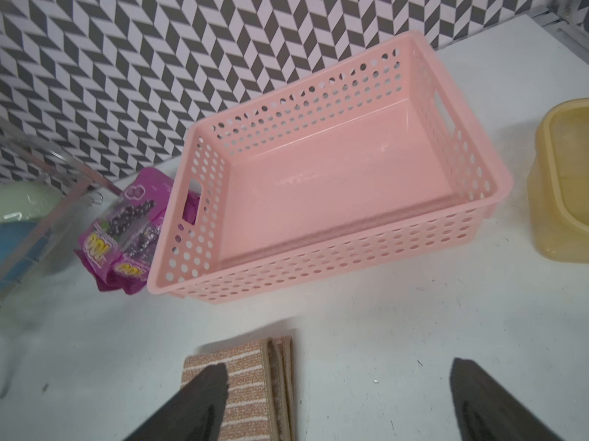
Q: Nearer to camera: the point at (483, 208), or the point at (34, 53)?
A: The point at (483, 208) is in front.
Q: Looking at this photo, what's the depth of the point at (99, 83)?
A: About 455 millimeters.
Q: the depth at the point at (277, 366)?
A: The depth is 236 millimeters.
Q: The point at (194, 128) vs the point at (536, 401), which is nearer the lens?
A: Going with the point at (536, 401).
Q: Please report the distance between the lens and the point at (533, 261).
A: Close to 205 millimeters.
